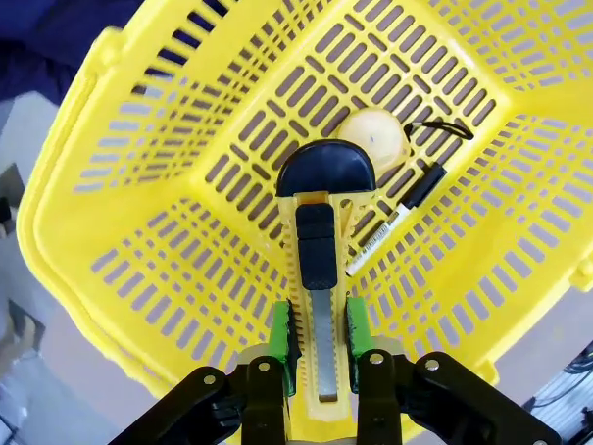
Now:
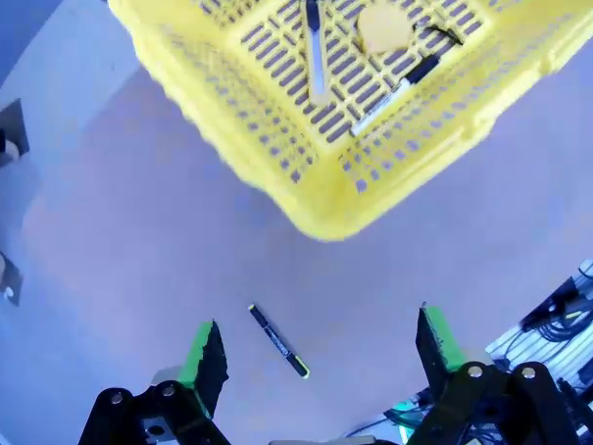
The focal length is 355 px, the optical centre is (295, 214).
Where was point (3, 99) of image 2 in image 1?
[0, 163]
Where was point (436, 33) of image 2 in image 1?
[439, 133]
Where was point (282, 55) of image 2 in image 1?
[256, 191]
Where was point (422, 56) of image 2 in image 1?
[423, 167]
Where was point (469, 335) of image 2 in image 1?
hidden
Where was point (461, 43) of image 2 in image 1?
[470, 137]
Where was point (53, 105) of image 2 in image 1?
hidden
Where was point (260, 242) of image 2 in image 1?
hidden
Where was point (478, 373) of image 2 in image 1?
on the gripper
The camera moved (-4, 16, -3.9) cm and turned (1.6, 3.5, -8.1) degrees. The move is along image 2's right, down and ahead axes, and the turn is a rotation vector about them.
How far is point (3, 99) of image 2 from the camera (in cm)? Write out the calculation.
Same point in image 1: (0, 163)
Lens distortion: too large to triangulate
Depth ~ 130.7 cm
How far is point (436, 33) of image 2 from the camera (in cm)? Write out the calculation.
Same point in image 1: (439, 133)
Lens distortion: too large to triangulate
Depth ~ 35.2 cm
